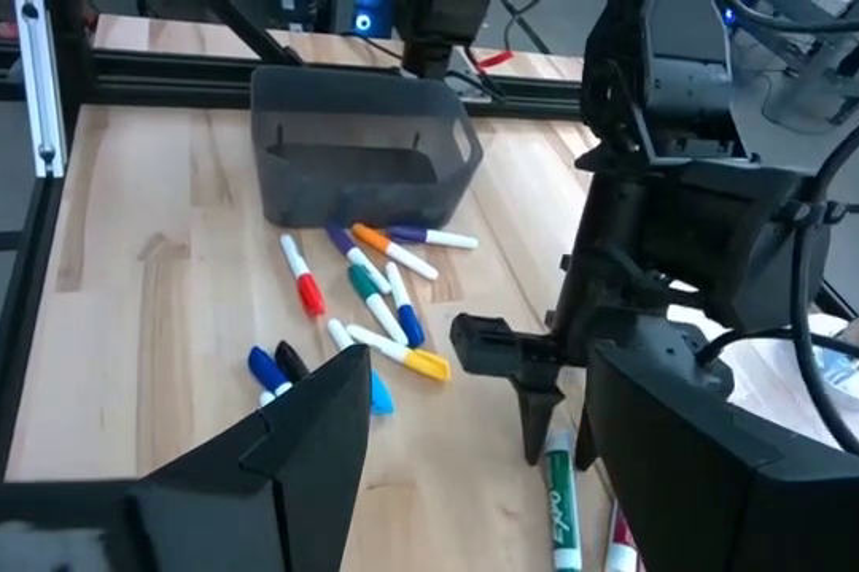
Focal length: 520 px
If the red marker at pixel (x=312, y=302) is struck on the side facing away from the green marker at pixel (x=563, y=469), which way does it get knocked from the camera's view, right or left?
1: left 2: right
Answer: 2
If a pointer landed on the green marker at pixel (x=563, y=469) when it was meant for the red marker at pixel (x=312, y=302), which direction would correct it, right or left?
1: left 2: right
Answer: 1
